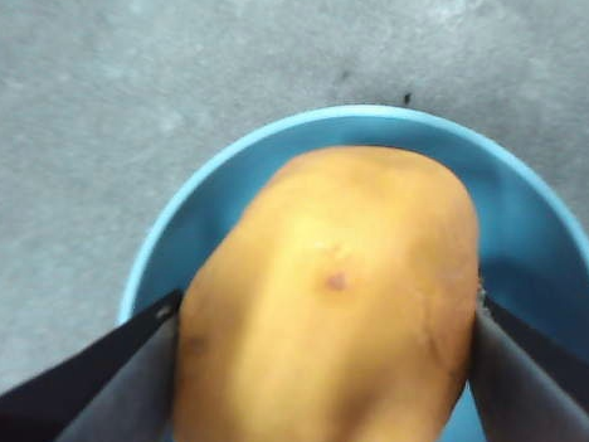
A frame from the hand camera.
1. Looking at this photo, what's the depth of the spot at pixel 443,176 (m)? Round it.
0.12
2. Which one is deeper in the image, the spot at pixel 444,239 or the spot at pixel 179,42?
spot at pixel 179,42
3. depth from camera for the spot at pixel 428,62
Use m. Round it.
0.21
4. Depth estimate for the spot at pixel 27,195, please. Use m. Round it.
0.21
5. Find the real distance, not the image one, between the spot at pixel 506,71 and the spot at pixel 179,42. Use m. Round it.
0.12
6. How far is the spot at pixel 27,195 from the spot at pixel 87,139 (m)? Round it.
0.03
